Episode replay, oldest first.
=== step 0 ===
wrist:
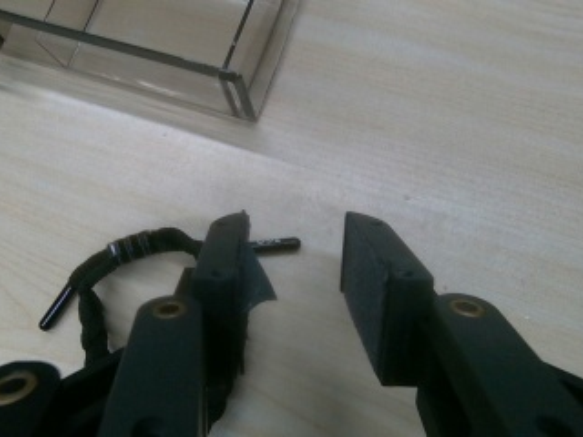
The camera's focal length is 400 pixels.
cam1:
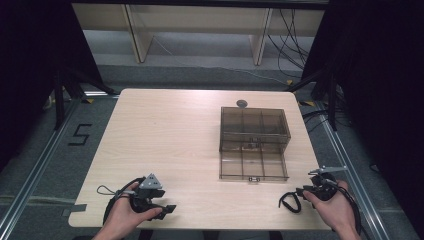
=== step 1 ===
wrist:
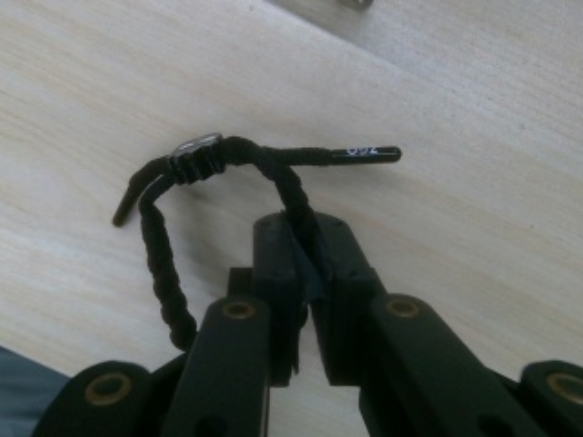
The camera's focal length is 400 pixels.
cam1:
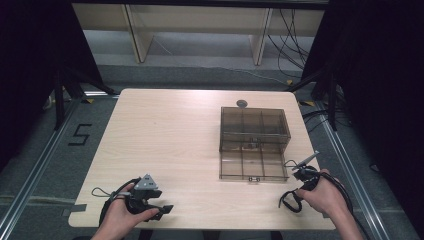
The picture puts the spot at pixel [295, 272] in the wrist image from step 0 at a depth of 13 centimeters.
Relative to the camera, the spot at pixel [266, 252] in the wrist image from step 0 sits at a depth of 13 centimeters.
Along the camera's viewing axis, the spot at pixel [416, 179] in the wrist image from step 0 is 14 centimeters out.
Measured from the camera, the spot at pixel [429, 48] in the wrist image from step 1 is 12 centimeters away.
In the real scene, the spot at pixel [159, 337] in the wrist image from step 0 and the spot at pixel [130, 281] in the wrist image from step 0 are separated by 7 centimeters, point to point.
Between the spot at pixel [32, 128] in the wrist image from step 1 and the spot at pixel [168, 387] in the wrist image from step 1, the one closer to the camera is the spot at pixel [168, 387] in the wrist image from step 1.
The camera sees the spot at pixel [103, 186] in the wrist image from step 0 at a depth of 13 centimeters.
